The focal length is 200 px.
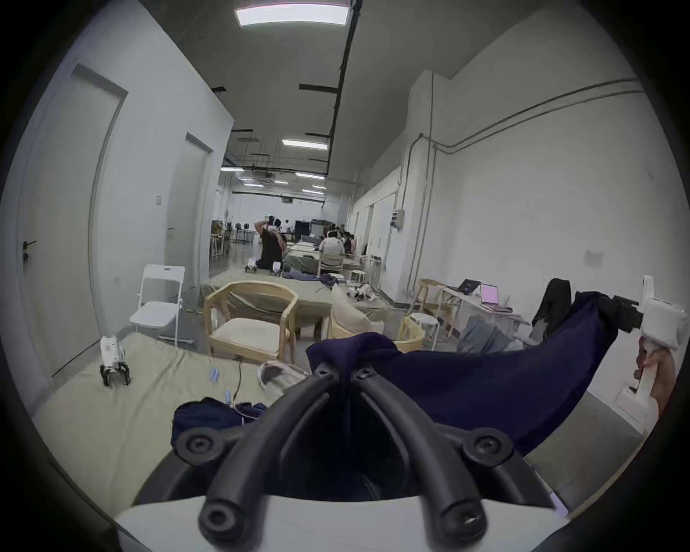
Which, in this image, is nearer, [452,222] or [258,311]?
[258,311]

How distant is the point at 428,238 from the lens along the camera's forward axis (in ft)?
11.407

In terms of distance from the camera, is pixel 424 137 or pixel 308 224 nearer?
pixel 424 137

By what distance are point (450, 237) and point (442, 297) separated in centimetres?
124.5

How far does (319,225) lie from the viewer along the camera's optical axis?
651.0 centimetres

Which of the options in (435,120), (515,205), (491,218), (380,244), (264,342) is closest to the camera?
(264,342)

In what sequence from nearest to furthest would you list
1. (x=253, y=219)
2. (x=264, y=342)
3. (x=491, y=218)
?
1. (x=264, y=342)
2. (x=491, y=218)
3. (x=253, y=219)

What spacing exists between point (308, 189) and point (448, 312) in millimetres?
5866

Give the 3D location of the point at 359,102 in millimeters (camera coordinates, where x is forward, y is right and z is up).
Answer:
(4181, 387, 4672)

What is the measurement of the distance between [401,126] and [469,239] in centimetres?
430.5

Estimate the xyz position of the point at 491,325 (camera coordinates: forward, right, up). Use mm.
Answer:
(826, 725, -239)

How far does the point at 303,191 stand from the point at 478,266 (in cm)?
596.3

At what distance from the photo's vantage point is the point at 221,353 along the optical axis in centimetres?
104.3

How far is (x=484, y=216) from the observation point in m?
2.364

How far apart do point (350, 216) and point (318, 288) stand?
504.3cm

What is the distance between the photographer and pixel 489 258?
2250 mm

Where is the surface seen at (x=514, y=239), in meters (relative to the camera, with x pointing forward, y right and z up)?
(1.828, 1.977, 0.441)

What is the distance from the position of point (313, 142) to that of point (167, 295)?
4818 mm

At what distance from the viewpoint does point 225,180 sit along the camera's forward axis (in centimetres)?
592.5

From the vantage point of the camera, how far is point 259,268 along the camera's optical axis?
299.6cm

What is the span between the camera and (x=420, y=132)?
3208mm

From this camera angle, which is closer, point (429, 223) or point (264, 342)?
point (264, 342)

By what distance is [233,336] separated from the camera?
1127 millimetres
